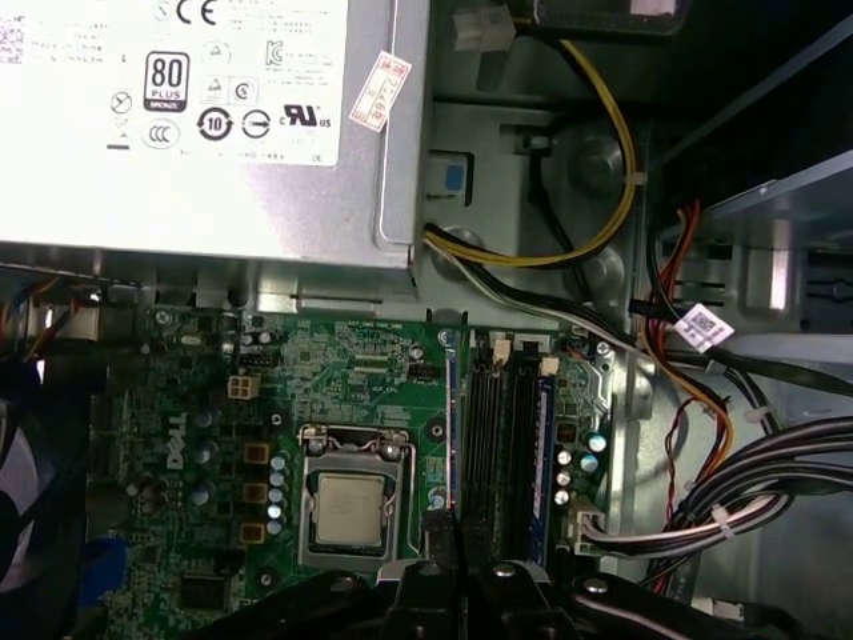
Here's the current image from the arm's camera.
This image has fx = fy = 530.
**Quick check: width of the square processor socket @ (351, 500)?**
Approx. 3.0cm.

